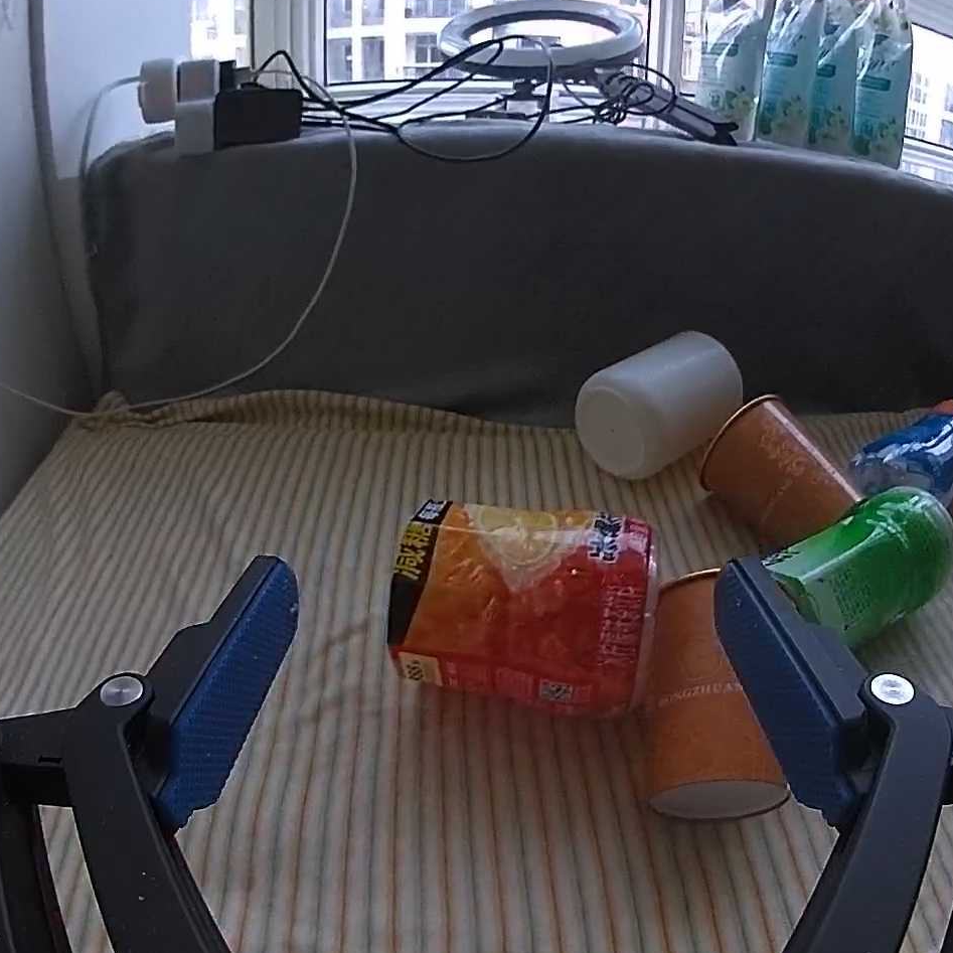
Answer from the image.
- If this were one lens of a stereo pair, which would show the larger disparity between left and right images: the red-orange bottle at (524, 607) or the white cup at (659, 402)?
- the red-orange bottle
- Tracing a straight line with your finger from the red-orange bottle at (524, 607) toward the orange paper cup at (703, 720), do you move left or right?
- right
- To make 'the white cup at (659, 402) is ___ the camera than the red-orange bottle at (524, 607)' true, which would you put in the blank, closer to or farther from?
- farther from
